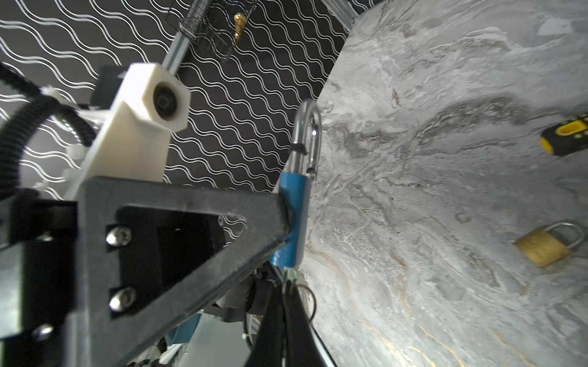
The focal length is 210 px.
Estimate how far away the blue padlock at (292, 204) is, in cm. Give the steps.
True size ≈ 6.8 cm
Edge pixels: (282, 268), (311, 99)
Size in the image = √((311 - 282)² + (268 - 99)²) = 171 px
Distance from the camera = focal length · true size / size in the image = 210 · 6.8 / 171 = 8.4 cm
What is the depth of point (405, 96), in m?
0.374
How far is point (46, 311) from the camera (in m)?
0.071
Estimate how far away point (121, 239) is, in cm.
7.7
